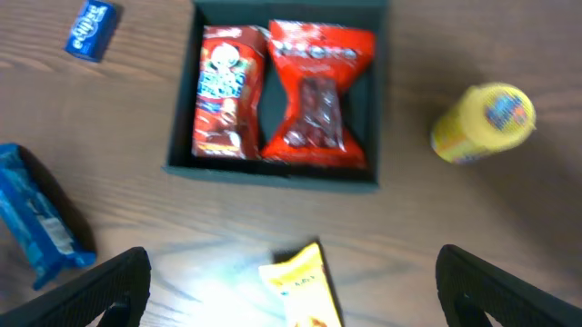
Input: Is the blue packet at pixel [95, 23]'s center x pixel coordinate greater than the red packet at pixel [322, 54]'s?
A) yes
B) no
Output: B
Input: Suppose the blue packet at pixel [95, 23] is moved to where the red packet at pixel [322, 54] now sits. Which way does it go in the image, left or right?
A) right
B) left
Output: A
